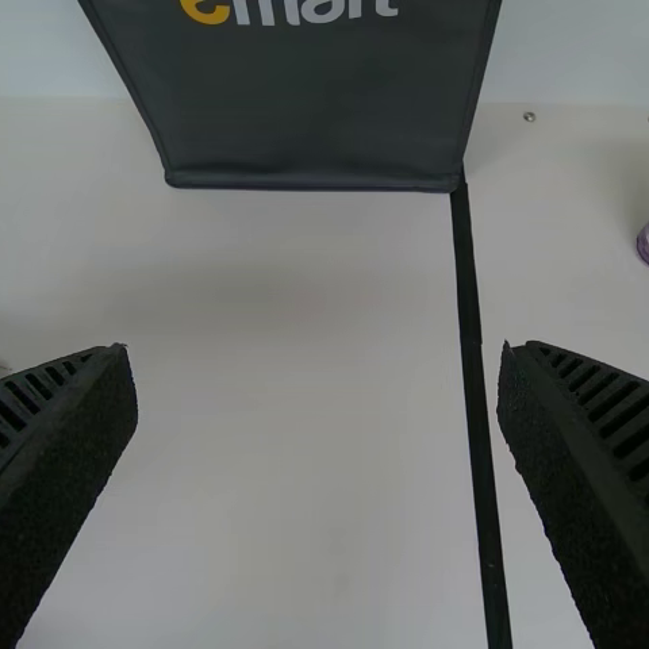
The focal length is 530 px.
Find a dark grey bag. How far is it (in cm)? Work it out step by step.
Location: (260, 93)
Opposite edges: (131, 95), (477, 95)
Apparent size = 477 - 131 = 346 px
Physical size ≈ 29.2 cm
Distance from the camera = focal length · physical size / apparent size = 530 · 29.2 / 346 = 44.7 cm
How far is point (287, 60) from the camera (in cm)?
41.3
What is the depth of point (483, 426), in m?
0.437
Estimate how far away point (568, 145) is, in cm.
57.1
